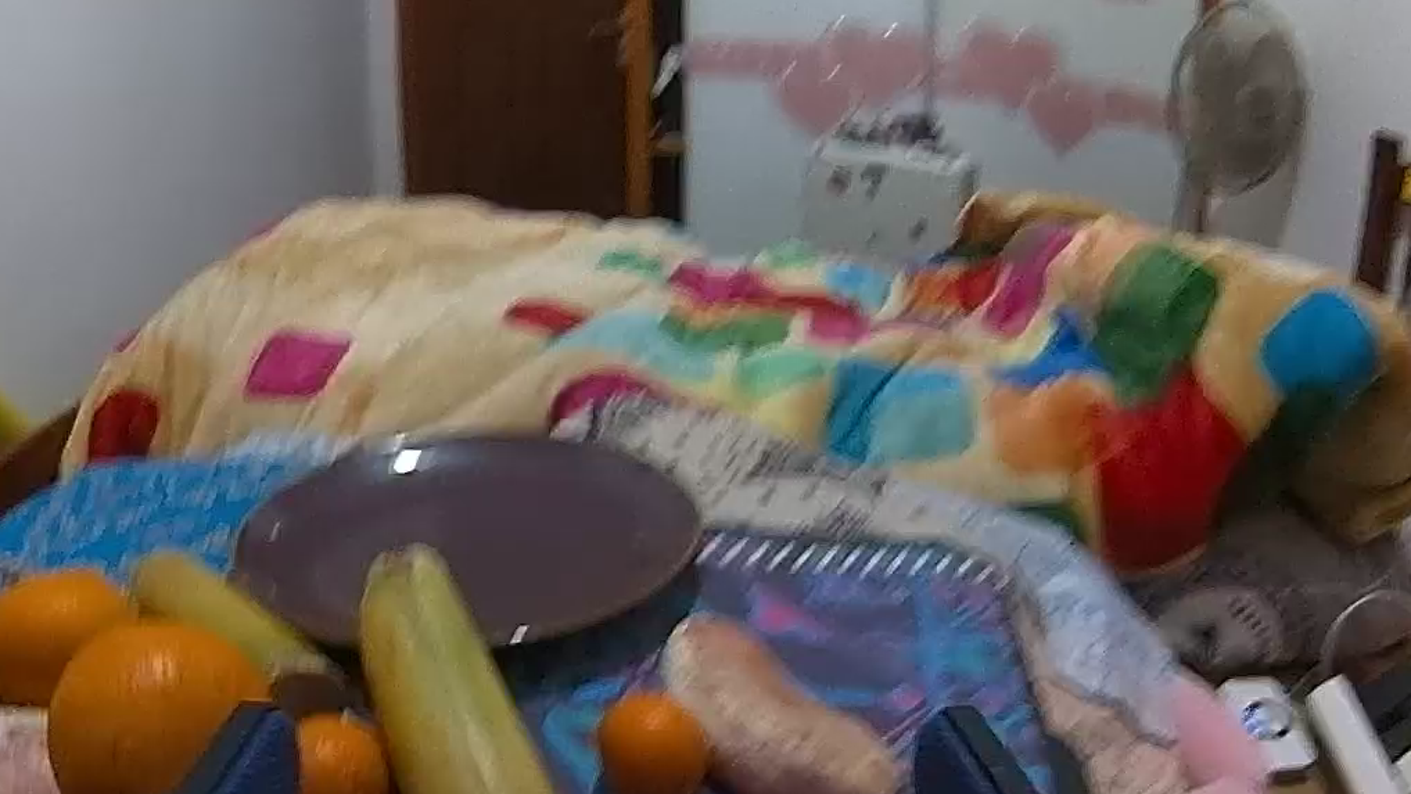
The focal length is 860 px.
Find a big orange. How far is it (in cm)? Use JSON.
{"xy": [137, 704], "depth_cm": 18.1}
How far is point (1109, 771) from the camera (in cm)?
41.6
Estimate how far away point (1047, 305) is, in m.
0.775
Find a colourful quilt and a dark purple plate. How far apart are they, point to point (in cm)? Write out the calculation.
Colourful quilt: at (1099, 373), depth ≈ 64.2 cm
Dark purple plate: at (553, 535), depth ≈ 36.4 cm
Difference across the image ≈ 46.3 cm
Depth difference = 64.2 − 36.4 = 27.8 cm
Total distance = √(difference across the image² + depth difference²) = √(46.3² + 27.8²) = 54.0 cm
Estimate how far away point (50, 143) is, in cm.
129.5
